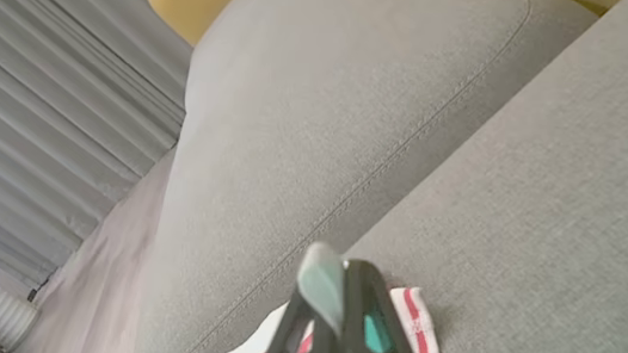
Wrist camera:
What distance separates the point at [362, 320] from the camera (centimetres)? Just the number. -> 8.5
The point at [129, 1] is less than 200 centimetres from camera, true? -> no
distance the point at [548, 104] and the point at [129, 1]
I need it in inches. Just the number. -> 136.1
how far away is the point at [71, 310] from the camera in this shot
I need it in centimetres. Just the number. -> 271.1
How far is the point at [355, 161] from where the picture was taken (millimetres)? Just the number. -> 503
